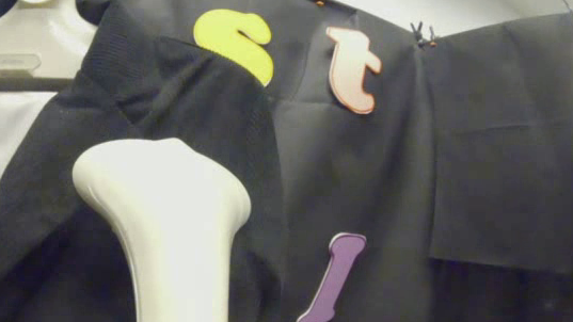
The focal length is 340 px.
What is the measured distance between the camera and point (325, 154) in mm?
864

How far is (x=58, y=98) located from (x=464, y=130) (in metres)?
1.019

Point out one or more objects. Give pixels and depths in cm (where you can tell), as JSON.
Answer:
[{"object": "garment steamer", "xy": [170, 269], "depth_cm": 10.6}, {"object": "white hanger", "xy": [26, 39]}]

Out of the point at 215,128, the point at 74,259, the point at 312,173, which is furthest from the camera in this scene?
the point at 312,173

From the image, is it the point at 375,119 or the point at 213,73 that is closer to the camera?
the point at 213,73

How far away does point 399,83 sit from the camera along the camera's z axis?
1065 millimetres

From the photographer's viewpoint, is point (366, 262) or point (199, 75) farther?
point (366, 262)

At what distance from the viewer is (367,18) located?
106.1 centimetres

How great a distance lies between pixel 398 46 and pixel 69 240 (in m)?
1.202

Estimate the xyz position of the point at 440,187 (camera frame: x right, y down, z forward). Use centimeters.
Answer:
(49.0, 7.1, 99.8)

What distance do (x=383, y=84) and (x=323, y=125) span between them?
313mm

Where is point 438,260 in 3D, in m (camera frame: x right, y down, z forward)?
(0.526, 0.341, 1.018)

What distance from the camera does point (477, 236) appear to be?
32.19 inches

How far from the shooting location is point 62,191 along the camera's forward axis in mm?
165

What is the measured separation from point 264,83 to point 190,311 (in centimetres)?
75.4

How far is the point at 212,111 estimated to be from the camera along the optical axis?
0.246m

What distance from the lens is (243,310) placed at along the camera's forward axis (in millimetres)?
202

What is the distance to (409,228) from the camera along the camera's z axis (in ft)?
3.218
